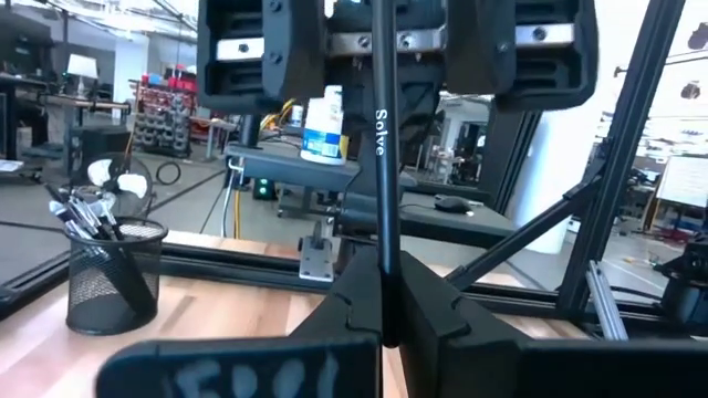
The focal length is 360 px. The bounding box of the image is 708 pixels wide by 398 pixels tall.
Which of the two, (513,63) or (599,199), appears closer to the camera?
(513,63)

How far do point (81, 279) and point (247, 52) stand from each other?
320 mm

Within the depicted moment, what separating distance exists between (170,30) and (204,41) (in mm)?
4968

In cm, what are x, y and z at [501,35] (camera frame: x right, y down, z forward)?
(5.6, -6.4, 13.7)

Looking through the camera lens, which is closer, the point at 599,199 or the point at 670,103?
the point at 599,199

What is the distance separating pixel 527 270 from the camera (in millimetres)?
3176

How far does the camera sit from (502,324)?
65mm

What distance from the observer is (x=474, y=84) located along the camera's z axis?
5.88 inches

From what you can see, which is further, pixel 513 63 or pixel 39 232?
pixel 39 232

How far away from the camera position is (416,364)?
0.075 meters

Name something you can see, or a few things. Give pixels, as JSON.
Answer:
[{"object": "mesh cup", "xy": [111, 275]}]

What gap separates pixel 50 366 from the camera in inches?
11.78

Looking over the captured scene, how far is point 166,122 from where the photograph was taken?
170.26 inches

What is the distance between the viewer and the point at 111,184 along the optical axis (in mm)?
2675

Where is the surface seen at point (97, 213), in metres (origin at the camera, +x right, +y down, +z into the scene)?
(-0.265, 0.012, 0.363)

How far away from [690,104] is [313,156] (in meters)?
4.805

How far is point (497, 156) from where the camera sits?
3.858 metres

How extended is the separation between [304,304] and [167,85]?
15.359 ft
